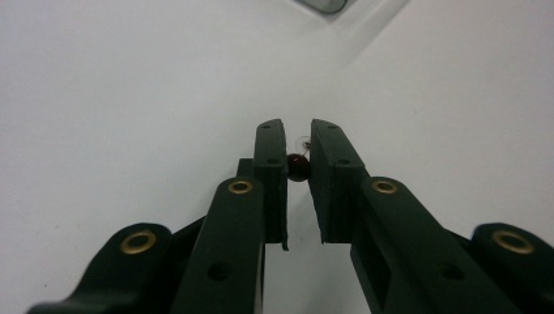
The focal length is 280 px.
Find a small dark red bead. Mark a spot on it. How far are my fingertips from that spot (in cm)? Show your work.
Where the fingertips would meet: at (302, 162), depth ≈ 11.2 cm
Small dark red bead: at (297, 166), depth ≈ 10.8 cm
Ahead = object depth - fingertip depth = 10.8 - 11.2 = -0.4 cm
Right of the fingertips ≈ -0.2 cm
Down from the fingertips ≈ 0.2 cm
Total distance = √(ahead² + right² + down²) = √((-0.4)² + (-0.2)² + 0.2²) = 0.5 cm
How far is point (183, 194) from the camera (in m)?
0.135
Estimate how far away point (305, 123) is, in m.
0.150
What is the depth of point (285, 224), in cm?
9.0
